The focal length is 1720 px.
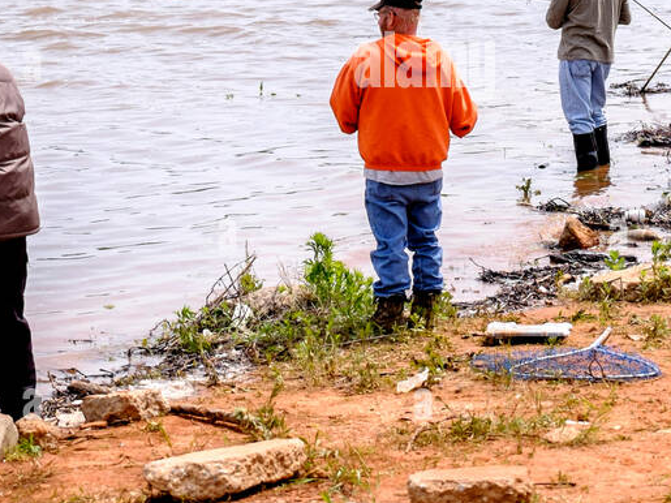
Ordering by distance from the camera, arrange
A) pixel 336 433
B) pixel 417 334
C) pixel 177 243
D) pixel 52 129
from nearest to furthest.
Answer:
pixel 336 433 → pixel 417 334 → pixel 177 243 → pixel 52 129

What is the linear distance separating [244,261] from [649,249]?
2.47m

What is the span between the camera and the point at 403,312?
8867mm

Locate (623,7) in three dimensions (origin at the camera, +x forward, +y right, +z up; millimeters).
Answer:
(11914, 2016, 1707)

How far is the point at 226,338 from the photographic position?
29.2 ft

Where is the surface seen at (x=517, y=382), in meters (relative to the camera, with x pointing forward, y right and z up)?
(7.76, 0.82, -0.59)

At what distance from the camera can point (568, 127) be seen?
1330 centimetres

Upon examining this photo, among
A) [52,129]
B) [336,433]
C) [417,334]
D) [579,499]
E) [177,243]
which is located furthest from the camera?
[52,129]

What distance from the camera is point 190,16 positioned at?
2009cm

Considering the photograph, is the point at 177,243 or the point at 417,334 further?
the point at 177,243

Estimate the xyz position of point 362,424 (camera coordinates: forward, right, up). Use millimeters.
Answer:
(7348, 117, -726)

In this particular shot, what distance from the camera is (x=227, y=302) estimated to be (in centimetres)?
930

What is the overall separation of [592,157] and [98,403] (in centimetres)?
558

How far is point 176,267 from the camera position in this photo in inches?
409

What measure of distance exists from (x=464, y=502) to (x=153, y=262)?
4.89 meters

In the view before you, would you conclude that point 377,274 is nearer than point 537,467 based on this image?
No

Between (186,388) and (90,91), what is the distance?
27.4ft

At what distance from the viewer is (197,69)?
17.2m

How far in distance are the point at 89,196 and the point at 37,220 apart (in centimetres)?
472

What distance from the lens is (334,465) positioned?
21.8 ft

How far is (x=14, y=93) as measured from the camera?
7576mm

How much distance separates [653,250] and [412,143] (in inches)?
82.4

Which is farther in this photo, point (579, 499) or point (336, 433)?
point (336, 433)
